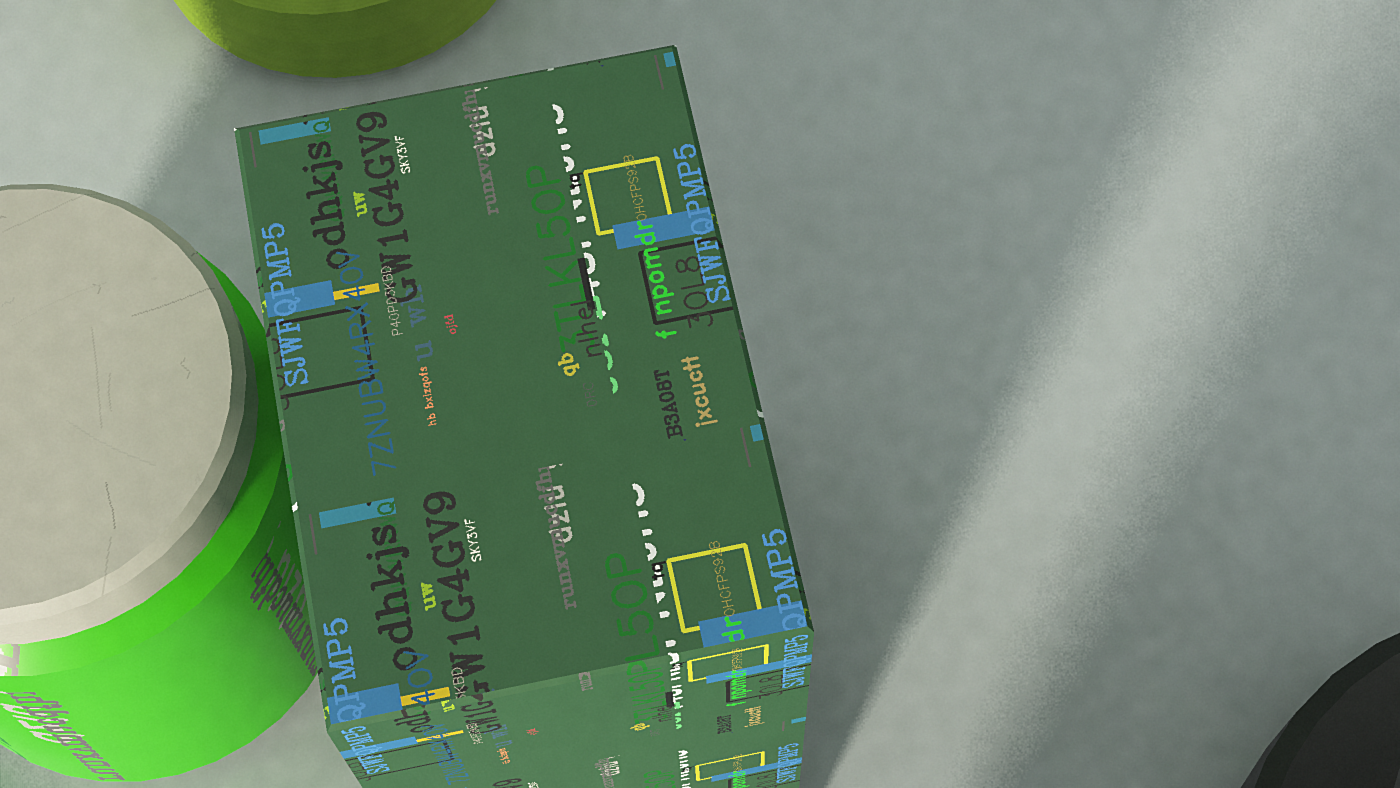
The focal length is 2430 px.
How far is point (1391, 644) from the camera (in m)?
0.456
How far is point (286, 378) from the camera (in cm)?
34.8
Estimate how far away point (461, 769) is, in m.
0.362
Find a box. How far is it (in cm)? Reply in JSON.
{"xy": [527, 439], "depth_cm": 34.4}
